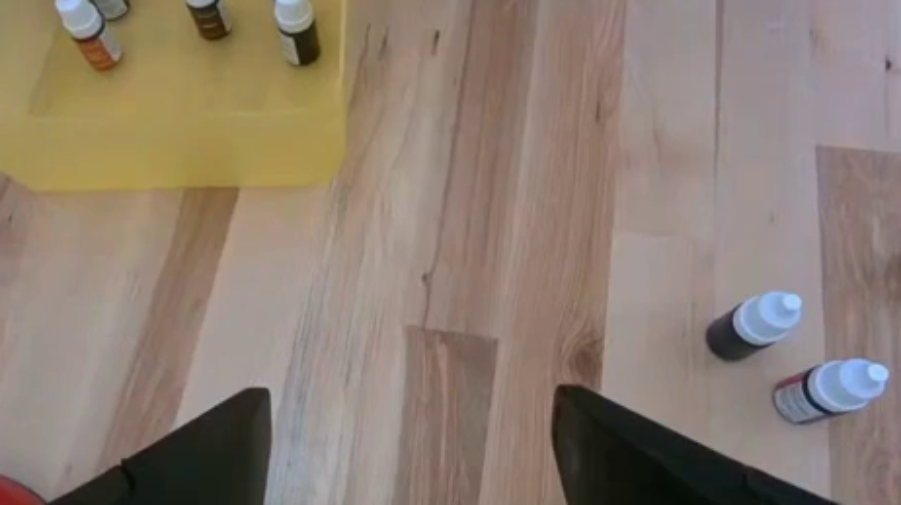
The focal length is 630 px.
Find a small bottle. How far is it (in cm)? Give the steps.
Pixel: (829, 390)
Opposite edges: (775, 402), (887, 375)
Size in pixels = √((887 − 775)² + (402 − 375)²) = 115 px
True size ≈ 4.3 cm
Distance = focal length × true size ÷ size in pixels = 630 × 4.3 ÷ 115 = 23.6 cm
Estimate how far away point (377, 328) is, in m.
0.277
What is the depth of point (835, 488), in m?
0.238
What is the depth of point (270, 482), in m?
0.259
